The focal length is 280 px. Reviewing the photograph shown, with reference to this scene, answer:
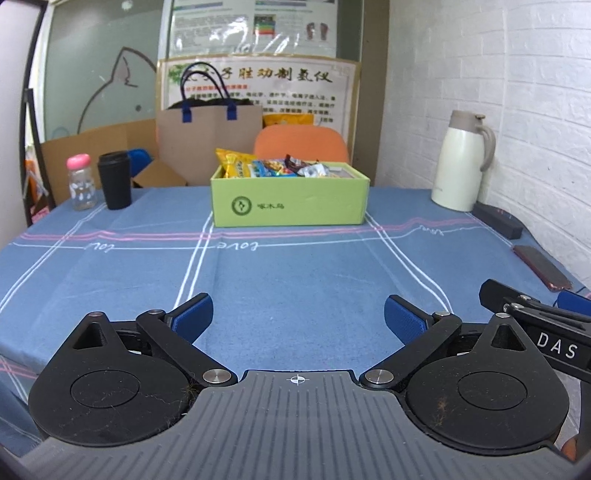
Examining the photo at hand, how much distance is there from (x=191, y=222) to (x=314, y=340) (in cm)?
35.8

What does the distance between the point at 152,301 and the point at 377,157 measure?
134.4 centimetres

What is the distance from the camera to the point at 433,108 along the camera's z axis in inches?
34.26

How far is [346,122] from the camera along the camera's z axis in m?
1.320

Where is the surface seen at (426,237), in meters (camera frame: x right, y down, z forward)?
(0.243, 0.008, 0.502)

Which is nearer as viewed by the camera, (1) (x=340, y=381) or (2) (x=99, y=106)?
(1) (x=340, y=381)

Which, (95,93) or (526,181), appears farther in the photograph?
(95,93)

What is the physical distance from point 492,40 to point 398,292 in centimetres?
78.2

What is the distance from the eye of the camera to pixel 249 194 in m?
0.479

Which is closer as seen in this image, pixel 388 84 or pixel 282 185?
pixel 282 185

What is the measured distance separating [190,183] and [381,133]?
0.972 metres

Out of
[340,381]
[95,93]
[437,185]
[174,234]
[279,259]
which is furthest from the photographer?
[95,93]

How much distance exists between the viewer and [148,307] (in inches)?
11.33

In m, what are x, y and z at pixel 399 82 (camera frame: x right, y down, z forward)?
(0.451, -0.704, 1.088)

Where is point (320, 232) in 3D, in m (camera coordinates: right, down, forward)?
(0.033, -0.003, 0.503)

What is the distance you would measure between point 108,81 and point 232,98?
2.469 feet

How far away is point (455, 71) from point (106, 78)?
64.12 inches

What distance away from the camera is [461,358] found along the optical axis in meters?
0.063

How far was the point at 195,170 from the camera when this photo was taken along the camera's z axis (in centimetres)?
104.3

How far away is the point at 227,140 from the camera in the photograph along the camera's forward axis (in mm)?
1037

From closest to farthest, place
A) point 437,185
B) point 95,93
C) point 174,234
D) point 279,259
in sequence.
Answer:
point 279,259
point 174,234
point 437,185
point 95,93

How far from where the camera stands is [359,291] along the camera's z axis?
348 mm

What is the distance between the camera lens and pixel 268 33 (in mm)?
1059
